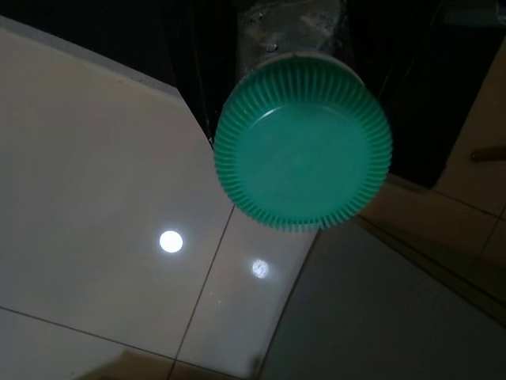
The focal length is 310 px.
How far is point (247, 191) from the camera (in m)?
0.068
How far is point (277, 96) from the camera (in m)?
0.059
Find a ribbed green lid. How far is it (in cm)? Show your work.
Position in the image: (303, 142)
Endpoints: (215, 143), (390, 143)
Apparent size = 390 − 215 = 175 px
Physical size ≈ 3.6 cm
Distance = focal length × physical size ÷ apparent size = 310 × 3.6 ÷ 175 = 6.4 cm
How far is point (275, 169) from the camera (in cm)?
6.5
